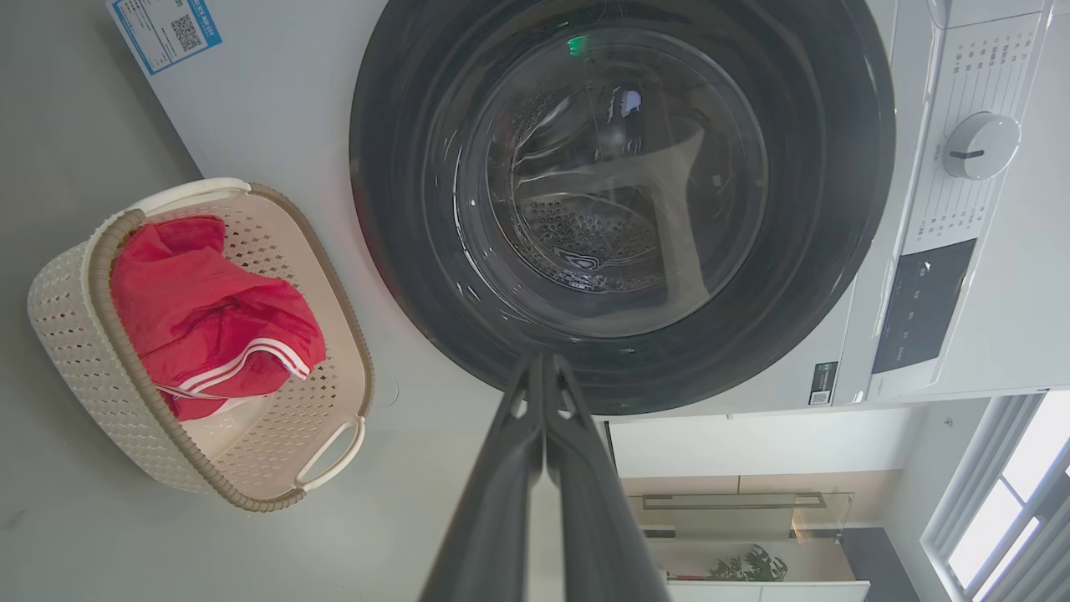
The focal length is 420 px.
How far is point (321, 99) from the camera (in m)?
0.29
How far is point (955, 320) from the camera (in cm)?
34.6
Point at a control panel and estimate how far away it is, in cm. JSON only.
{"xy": [919, 306], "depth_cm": 33.4}
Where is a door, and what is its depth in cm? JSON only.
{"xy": [827, 250], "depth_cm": 29.0}
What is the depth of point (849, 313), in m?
0.34
